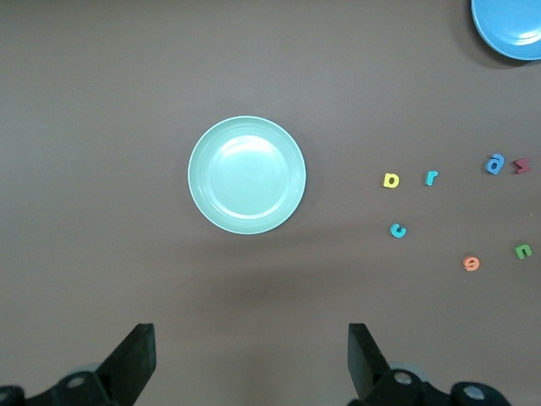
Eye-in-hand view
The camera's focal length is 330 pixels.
[INFO] width of the green plate @ [247, 171] in scene: 8 in
[INFO] the green plate @ [247, 171] range from camera: 22 in
